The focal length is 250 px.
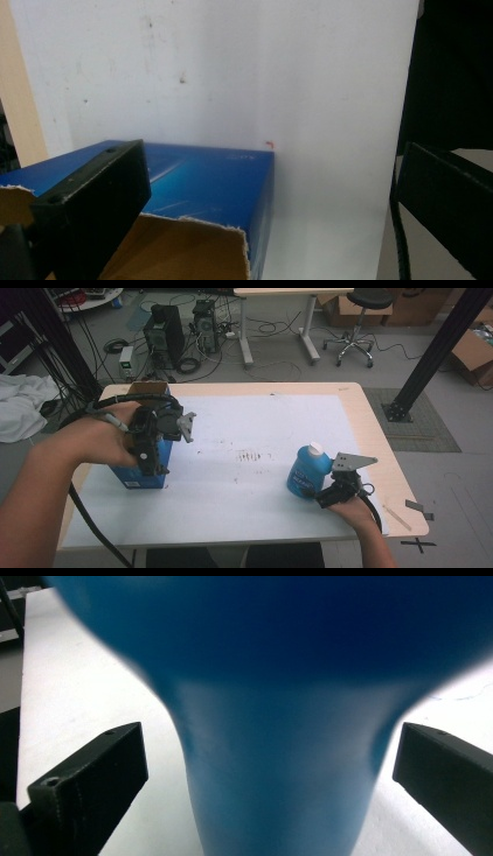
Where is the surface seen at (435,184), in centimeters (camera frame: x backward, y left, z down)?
(-7.7, -5.8, 1.4)

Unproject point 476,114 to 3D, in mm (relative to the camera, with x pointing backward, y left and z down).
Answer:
(-333, -305, -34)

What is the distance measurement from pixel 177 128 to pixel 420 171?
296 millimetres

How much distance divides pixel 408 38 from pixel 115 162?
0.962ft

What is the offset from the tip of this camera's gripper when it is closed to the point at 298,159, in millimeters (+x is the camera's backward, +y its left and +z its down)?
(-201, -54, 16)

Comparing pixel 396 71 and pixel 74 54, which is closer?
pixel 396 71

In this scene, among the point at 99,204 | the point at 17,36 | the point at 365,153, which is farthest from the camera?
the point at 17,36

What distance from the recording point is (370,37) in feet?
0.860

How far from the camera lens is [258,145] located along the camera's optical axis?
1.050 feet

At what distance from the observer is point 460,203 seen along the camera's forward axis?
69 millimetres

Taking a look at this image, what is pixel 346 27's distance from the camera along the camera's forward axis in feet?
0.866

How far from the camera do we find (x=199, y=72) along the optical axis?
31.0cm

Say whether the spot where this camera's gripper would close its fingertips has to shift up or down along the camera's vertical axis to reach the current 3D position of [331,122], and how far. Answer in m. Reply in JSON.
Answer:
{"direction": "up", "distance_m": 0.027}

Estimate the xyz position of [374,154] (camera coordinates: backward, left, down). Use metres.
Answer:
(-0.294, -0.148, 0.017)

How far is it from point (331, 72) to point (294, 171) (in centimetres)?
12.4

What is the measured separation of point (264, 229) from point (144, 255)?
0.133 metres

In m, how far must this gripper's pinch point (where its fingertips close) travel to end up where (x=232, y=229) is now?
0.077

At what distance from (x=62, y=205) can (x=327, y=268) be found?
36.8 cm

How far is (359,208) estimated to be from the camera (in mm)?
315

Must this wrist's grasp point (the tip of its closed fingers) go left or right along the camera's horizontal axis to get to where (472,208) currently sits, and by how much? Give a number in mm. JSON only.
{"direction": "right", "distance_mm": 49}

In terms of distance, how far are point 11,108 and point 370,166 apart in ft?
1.735

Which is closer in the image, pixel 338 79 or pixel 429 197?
pixel 429 197

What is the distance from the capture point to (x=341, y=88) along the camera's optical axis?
0.924ft

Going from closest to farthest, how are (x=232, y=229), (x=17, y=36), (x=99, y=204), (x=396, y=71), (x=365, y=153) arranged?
(x=99, y=204) → (x=232, y=229) → (x=396, y=71) → (x=365, y=153) → (x=17, y=36)

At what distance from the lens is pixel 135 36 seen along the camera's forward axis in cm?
31.4

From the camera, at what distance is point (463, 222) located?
0.068 meters

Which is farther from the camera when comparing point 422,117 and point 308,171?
point 422,117
